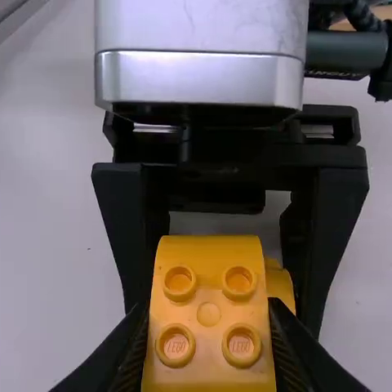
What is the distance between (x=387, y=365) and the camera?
0.127 metres

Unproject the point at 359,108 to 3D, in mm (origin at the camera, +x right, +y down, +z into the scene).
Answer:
(128, -68, 244)

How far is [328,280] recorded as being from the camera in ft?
0.371

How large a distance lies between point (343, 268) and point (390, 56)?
0.336 ft

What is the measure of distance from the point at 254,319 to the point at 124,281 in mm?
54

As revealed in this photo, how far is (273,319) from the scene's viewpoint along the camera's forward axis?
0.085 m

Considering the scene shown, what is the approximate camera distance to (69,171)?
0.713 ft

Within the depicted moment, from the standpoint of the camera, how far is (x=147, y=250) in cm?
11.9

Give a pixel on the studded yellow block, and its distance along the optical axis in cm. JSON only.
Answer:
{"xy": [210, 315], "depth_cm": 8.7}

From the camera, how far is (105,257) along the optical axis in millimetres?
171

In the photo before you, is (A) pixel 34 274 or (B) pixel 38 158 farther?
(B) pixel 38 158

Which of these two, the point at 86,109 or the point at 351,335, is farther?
the point at 86,109

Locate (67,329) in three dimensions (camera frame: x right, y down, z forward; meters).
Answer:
(-0.059, 0.061, 0.147)

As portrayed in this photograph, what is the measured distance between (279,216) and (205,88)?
125 millimetres

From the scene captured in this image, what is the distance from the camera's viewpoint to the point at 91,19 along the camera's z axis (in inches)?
15.56

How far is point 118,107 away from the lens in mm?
79

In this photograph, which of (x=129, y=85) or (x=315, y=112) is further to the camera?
(x=315, y=112)

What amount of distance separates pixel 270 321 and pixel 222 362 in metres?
0.017
